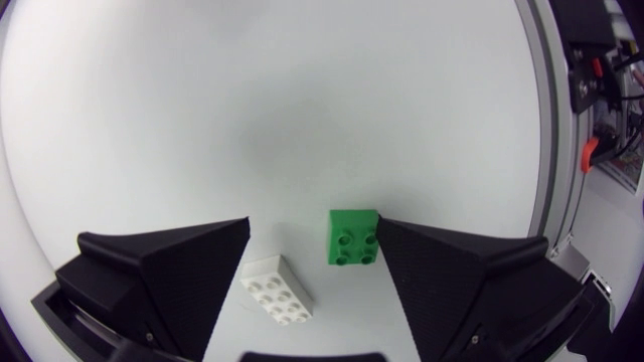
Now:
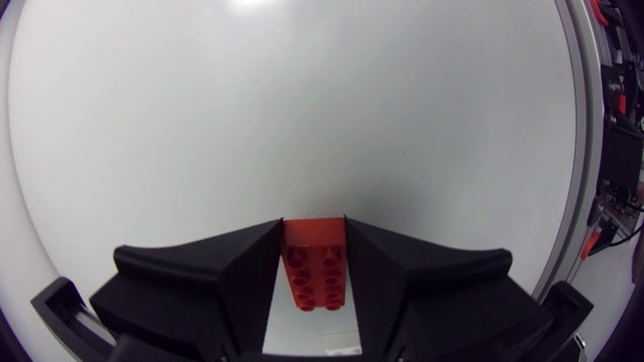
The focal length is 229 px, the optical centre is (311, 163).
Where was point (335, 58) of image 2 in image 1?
out of view
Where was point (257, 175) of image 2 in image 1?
[148, 65]
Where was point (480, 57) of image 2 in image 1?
out of view
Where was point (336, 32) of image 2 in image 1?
out of view
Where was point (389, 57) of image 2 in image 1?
out of view
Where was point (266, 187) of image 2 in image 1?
[154, 73]
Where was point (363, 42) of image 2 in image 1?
out of view
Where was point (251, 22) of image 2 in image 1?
out of view
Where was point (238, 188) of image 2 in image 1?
[138, 81]
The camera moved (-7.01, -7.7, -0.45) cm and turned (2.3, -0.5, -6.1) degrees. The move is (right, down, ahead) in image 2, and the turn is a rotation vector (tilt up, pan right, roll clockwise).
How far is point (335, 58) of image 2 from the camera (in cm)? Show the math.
In image 1: out of view, so can't triangulate
Depth by eye: about 10.2 cm
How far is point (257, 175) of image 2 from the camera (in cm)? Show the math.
In image 1: (148, 65)
Lens distortion: too large to triangulate
Depth by eye: about 12.1 cm
